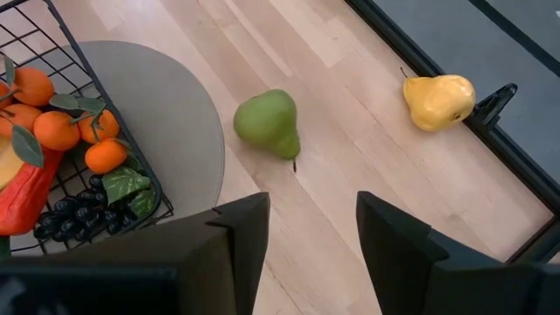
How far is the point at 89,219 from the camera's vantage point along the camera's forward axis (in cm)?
31.6

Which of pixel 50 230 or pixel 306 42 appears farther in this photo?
pixel 306 42

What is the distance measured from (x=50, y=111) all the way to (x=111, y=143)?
0.099m

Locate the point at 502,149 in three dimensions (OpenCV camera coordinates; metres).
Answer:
(0.302, -0.011, 0.383)

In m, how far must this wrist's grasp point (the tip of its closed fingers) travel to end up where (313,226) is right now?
0.265

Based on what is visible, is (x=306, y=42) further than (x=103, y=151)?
Yes

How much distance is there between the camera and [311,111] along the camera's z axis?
1.339 ft

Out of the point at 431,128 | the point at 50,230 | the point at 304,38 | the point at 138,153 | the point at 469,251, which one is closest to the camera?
the point at 469,251

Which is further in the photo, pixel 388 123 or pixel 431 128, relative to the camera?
pixel 388 123

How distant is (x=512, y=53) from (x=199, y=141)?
164.4 cm

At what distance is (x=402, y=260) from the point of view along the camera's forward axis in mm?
69

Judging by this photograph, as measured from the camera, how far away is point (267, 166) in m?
0.383

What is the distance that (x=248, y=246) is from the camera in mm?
76

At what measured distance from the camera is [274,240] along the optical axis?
35.7cm

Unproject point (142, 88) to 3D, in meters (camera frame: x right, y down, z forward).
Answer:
(-0.204, -0.100, 0.411)

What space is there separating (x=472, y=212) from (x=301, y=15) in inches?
15.10

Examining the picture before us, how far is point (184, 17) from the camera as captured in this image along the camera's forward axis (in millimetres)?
448

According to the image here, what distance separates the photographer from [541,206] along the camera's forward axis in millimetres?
379

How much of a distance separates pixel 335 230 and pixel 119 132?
299 millimetres

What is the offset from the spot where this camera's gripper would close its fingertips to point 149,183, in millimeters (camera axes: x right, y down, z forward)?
(-163, 11, 214)

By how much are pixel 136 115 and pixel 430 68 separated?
431mm

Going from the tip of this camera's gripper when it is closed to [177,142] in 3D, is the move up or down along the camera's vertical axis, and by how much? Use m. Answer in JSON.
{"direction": "up", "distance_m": 0.040}

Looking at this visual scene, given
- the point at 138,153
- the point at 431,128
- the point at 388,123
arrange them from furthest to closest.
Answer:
the point at 388,123
the point at 431,128
the point at 138,153

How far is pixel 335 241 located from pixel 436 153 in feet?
0.620

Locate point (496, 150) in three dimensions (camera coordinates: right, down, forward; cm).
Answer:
(30.0, -0.9, 39.1)

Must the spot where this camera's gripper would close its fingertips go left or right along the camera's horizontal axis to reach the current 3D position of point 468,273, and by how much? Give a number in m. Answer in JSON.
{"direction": "right", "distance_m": 0.021}

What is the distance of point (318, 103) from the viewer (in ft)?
1.351
